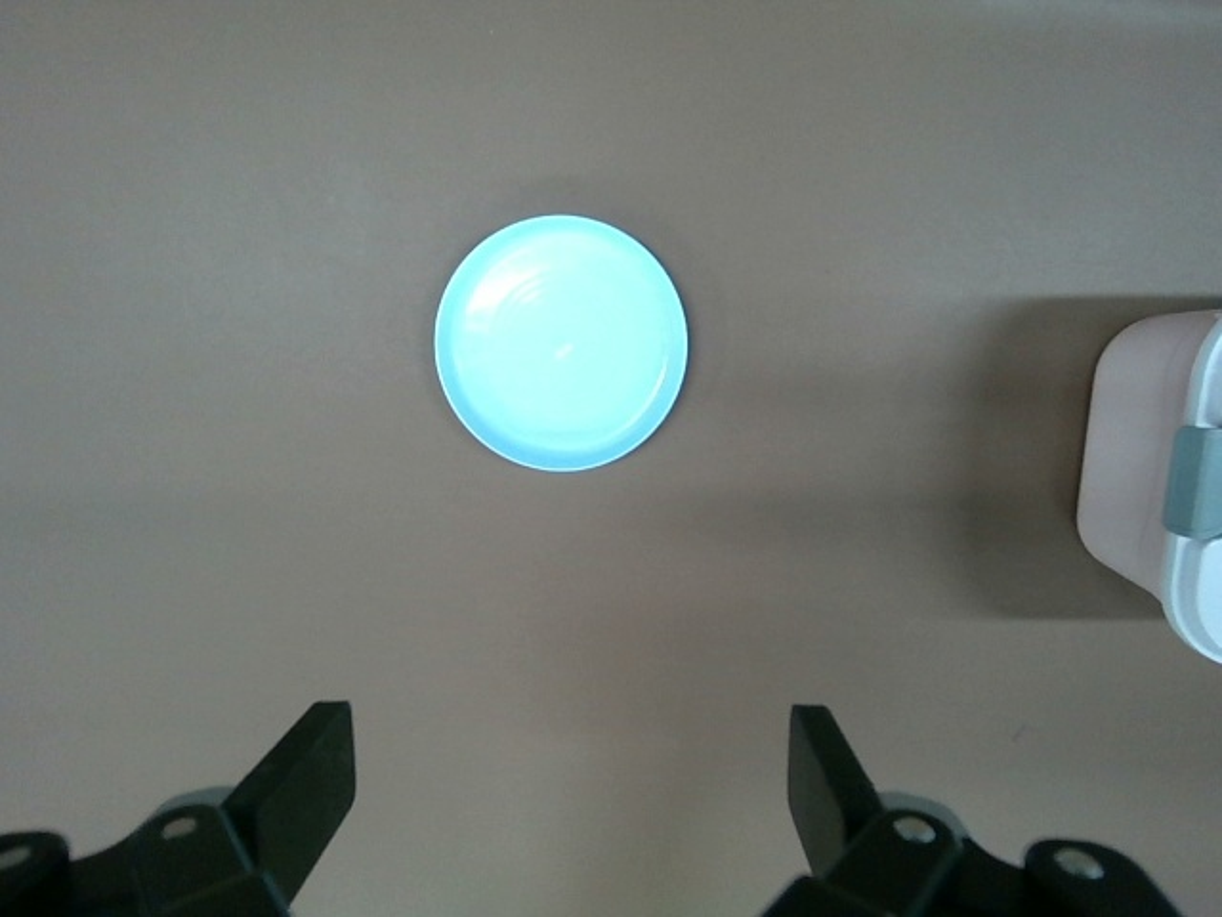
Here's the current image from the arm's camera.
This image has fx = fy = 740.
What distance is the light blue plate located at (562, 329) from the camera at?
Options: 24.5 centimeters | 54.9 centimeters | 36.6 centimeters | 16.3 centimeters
54.9 centimeters
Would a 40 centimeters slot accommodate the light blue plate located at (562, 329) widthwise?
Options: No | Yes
Yes
